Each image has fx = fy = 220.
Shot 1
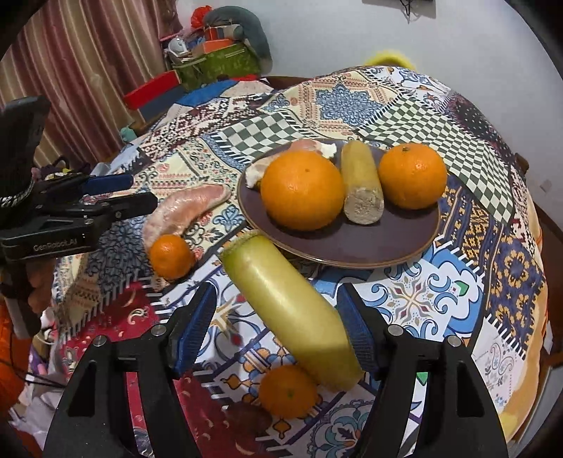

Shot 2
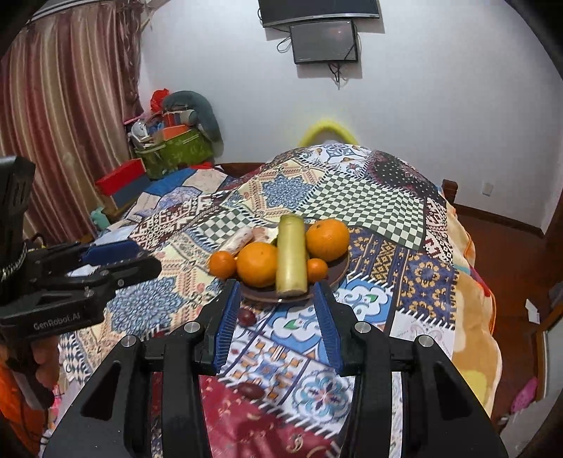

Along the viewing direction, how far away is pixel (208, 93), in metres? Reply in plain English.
Close to 1.420 metres.
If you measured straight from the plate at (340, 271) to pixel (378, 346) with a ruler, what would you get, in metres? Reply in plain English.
The distance is about 0.223 metres.
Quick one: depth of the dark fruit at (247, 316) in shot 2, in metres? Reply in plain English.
About 0.247 metres from the camera.
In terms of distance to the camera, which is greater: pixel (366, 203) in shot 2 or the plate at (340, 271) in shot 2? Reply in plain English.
Pixel (366, 203) in shot 2 is further away.
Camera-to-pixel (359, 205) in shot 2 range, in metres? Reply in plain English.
Pixel (359, 205) in shot 2 sits about 0.441 metres away.
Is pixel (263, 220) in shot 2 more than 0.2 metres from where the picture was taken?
Yes.
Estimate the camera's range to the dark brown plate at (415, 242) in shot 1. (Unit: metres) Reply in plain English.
Roughly 0.140 metres from the viewpoint.
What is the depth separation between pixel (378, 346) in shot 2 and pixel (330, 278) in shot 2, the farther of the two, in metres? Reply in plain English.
It's 0.213 metres farther away.
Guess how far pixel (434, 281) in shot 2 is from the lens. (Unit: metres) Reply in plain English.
It's roughly 0.258 metres from the lens.
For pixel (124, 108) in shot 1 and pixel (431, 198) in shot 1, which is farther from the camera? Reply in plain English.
That's pixel (124, 108) in shot 1.
